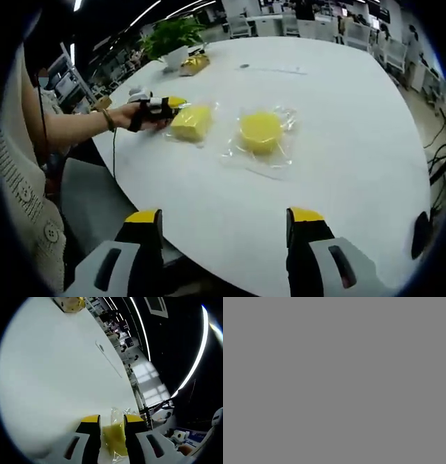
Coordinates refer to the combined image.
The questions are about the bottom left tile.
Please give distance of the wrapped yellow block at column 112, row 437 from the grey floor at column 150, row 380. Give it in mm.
about 5283 millimeters
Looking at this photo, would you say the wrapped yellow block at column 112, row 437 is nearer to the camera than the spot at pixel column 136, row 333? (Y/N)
Y
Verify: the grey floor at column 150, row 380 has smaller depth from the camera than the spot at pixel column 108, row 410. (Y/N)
N
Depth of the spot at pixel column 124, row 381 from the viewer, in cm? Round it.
about 56 centimeters
